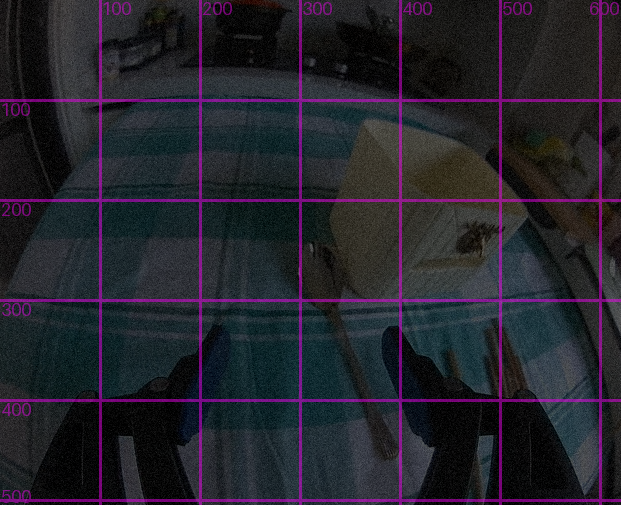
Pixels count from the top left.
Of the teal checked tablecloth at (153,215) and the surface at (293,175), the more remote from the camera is the surface at (293,175).
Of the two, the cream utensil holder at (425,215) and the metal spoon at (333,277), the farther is the metal spoon.
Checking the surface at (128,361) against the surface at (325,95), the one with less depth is the surface at (128,361).
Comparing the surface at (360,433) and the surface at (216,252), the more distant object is the surface at (216,252).
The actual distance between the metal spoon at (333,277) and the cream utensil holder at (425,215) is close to 10.1 centimetres.
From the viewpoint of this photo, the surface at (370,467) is 15.3 centimetres away.
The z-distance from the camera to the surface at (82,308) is 17.8 centimetres.
